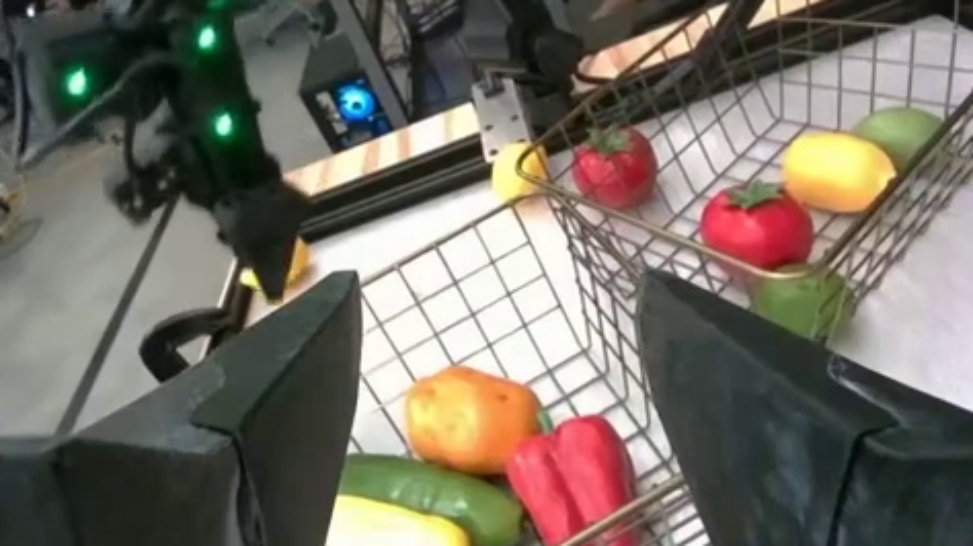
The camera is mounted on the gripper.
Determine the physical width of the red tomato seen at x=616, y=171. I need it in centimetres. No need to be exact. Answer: 7 cm.
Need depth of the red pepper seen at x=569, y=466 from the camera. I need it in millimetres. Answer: 361 mm.
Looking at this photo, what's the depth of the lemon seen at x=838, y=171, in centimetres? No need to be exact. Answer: 46 cm.
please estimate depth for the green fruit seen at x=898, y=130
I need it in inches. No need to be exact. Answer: 19 in.
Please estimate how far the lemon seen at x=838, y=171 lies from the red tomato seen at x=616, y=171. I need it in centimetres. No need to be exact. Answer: 16 cm.
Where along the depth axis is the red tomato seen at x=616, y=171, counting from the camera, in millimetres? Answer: 545 mm.
